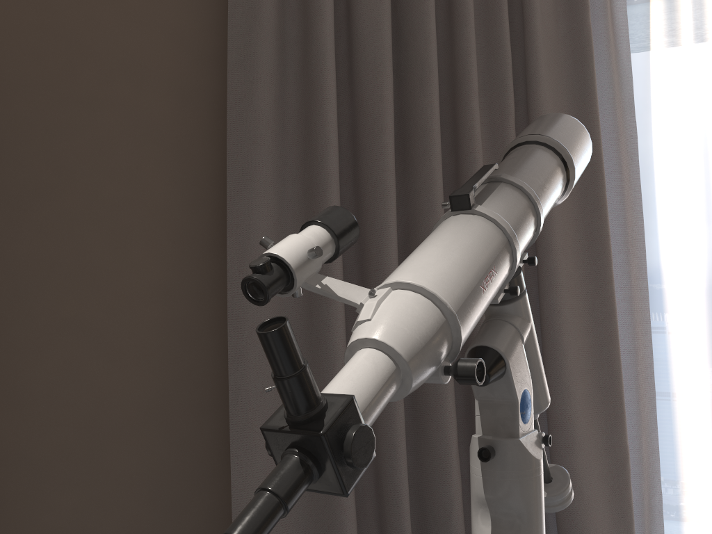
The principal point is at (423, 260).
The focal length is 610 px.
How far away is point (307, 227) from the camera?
0.57 m

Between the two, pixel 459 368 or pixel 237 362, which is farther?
pixel 237 362

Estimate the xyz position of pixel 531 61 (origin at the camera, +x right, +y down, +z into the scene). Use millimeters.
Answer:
(263, -483, 1482)

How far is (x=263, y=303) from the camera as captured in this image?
50cm

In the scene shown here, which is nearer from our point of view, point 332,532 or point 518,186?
point 518,186

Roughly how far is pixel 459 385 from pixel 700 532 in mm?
823

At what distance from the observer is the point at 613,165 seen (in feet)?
5.15

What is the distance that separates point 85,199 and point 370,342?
1.00m

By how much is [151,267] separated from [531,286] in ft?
2.86

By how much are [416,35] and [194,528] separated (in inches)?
45.9

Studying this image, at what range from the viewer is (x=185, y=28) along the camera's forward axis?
1.35 m

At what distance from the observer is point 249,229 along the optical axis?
1.26 meters

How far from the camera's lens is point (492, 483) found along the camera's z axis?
71 cm

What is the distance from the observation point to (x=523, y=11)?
151 centimetres

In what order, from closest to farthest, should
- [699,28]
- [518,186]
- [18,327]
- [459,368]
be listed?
[459,368] → [518,186] → [18,327] → [699,28]

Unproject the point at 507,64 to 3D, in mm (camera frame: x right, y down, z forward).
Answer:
(203, -470, 1463)

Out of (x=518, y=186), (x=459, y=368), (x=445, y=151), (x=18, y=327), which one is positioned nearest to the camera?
(x=459, y=368)

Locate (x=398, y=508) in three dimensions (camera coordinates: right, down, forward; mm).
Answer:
(-50, 496, 1225)

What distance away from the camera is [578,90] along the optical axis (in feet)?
5.03

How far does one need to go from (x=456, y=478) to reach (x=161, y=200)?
85 centimetres

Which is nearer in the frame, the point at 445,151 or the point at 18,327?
the point at 18,327

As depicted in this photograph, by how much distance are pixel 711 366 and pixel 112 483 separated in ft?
5.12

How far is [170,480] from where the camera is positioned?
126 centimetres
